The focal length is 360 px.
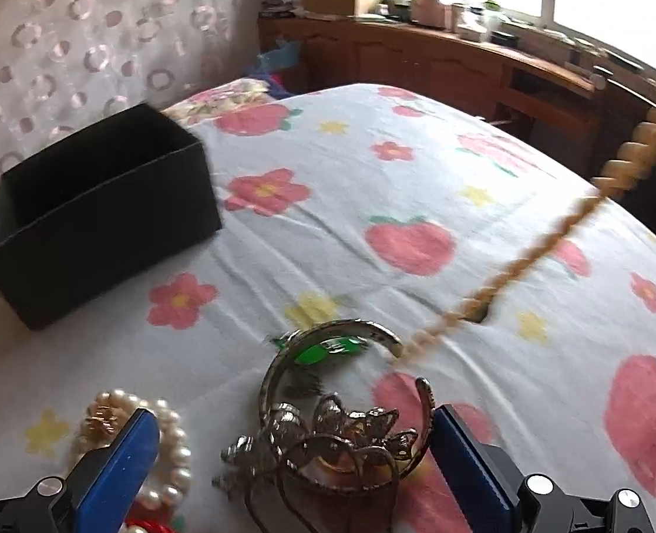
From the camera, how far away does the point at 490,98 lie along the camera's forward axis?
1110 mm

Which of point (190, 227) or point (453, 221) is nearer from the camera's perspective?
point (190, 227)

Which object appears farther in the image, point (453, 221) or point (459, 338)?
point (453, 221)

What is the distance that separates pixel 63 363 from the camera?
13.6cm

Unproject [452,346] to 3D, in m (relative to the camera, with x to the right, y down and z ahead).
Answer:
(0.054, 0.033, 0.147)

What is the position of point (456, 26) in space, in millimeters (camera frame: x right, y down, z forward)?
(571, -1053, 1242)

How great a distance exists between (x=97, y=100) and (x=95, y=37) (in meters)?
0.366

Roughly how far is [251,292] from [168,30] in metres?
2.044

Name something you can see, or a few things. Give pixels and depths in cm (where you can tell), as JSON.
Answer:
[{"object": "open black box", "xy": [101, 216], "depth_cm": 14.6}, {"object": "pearl bracelet", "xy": [170, 458]}, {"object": "metal hair comb", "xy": [322, 441], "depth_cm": 10.0}, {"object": "white sheet", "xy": [334, 159], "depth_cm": 26.3}, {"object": "trailing bead strand", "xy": [530, 257]}]

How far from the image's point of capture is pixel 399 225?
0.204 metres

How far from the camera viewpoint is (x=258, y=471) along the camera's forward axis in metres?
0.107

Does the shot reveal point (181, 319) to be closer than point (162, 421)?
No

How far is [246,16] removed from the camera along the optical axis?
1.748 meters

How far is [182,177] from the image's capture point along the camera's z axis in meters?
0.165

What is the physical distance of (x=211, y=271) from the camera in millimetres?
178

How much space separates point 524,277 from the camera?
17.7 centimetres

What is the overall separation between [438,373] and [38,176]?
28.6 cm

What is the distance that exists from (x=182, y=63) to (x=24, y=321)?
2.043 m
